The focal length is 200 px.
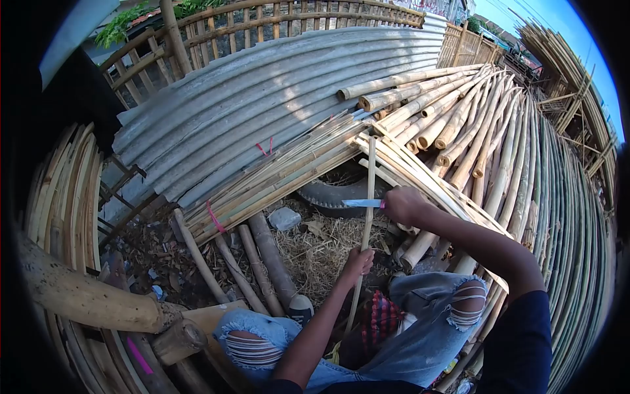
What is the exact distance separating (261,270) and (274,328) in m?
0.47

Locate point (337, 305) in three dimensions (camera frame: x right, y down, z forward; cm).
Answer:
(3.4, 25.5, 41.0)

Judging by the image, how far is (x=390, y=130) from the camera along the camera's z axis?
85.1cm

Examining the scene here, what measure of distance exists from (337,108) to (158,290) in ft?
4.76

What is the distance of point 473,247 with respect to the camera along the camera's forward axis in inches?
11.27

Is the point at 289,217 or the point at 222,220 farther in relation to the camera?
the point at 289,217

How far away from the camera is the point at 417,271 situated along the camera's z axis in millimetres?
779

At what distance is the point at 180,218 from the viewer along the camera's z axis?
2.552ft

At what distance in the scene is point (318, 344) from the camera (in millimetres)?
323

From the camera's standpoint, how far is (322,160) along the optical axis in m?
0.88

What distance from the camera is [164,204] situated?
973 millimetres

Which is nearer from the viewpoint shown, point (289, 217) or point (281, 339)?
point (281, 339)

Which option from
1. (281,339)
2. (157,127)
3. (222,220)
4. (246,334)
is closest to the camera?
(246,334)

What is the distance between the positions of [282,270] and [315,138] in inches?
24.11

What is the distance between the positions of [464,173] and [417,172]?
346mm

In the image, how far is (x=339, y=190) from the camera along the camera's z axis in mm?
864

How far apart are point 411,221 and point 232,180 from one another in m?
0.80

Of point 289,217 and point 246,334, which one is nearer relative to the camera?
point 246,334

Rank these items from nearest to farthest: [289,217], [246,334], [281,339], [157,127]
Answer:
[246,334] → [281,339] → [157,127] → [289,217]

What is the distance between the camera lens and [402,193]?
41.7cm

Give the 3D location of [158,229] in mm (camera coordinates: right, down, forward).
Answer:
(-971, 212, 886)

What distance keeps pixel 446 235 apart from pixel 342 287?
260 millimetres

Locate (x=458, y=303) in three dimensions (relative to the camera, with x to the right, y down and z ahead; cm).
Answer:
(28.7, 23.3, 30.6)
